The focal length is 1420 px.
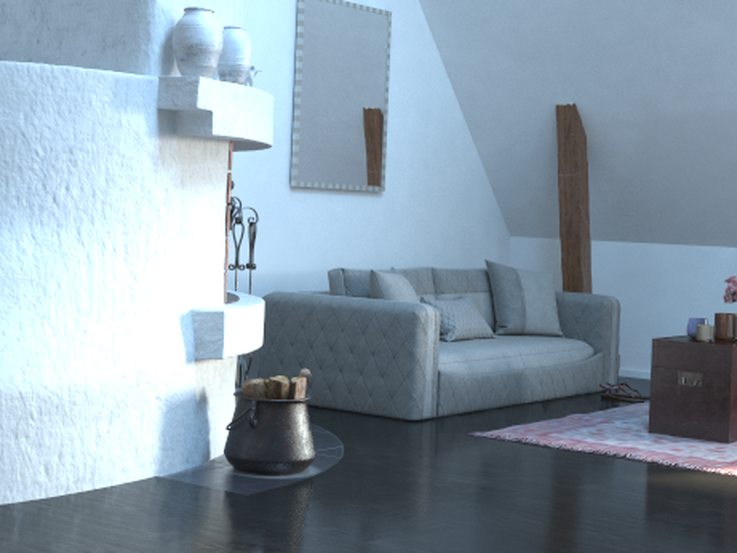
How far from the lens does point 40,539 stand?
14.7ft

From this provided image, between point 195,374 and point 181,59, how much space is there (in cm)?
131

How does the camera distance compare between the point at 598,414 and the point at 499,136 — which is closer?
the point at 598,414

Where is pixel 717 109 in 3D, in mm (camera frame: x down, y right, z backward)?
(-1053, 2176, -9090)

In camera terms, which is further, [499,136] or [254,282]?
[499,136]

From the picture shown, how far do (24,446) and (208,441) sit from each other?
118cm

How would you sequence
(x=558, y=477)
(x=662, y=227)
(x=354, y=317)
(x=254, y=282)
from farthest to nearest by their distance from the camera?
(x=662, y=227), (x=254, y=282), (x=354, y=317), (x=558, y=477)

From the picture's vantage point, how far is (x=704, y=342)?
293 inches

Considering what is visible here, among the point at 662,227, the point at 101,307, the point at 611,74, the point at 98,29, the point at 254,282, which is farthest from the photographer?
the point at 662,227

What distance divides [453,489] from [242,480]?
835 mm

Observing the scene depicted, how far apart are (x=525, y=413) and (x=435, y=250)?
84.7 inches

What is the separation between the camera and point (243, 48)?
5.84 metres

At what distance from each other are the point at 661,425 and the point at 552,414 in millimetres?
727

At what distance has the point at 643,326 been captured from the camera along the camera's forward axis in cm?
1021

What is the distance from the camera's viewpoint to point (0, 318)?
5037mm

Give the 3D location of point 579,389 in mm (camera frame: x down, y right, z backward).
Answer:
(694, 1300, -9005)

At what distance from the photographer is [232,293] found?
7022 mm

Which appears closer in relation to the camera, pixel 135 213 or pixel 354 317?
pixel 135 213

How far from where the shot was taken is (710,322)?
391 inches

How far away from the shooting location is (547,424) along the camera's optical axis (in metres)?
7.64

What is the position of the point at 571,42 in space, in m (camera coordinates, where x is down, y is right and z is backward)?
(-1.52, 1.31, -9.26)

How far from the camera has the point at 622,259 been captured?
405 inches

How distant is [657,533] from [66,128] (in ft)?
8.55
